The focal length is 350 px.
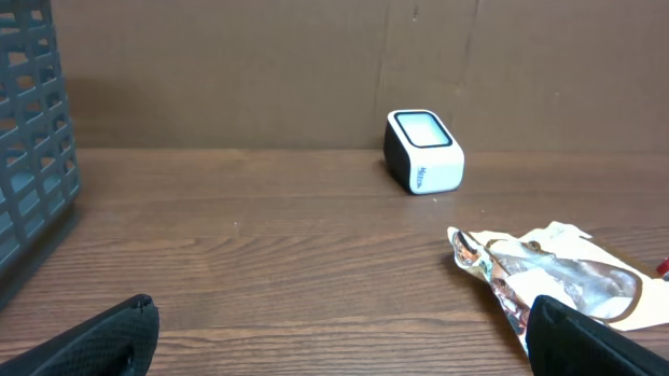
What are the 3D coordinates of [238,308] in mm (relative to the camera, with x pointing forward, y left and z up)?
(309, 85, -107)

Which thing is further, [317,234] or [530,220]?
[530,220]

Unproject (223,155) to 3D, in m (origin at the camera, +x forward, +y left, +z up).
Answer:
(0.581, 0.183, 0.053)

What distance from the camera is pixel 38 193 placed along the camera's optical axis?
317 millimetres

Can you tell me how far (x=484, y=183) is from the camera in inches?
21.67

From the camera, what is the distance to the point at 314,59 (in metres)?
0.57

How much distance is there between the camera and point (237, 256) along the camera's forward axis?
1.204ft

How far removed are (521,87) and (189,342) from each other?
2.120ft

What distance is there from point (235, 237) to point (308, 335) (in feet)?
0.51

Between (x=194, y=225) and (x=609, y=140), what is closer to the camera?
(x=194, y=225)

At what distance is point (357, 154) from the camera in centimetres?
61.8

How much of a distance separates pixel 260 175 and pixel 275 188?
1.90 inches

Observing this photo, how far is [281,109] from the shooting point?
23.63 inches

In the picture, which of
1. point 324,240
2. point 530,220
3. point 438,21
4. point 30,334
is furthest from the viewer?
point 438,21

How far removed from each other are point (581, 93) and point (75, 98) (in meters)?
0.88

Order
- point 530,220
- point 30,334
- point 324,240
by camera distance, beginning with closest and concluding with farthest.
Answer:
1. point 30,334
2. point 324,240
3. point 530,220

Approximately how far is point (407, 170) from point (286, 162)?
0.657 ft

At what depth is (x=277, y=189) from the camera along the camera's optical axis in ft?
1.63

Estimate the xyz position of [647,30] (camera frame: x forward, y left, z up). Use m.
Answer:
(0.596, -0.542, 0.272)

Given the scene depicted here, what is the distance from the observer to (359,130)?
63.3 cm

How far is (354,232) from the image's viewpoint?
417 mm

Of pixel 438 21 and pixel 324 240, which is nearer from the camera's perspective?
pixel 324 240

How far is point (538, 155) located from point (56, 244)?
0.75 meters
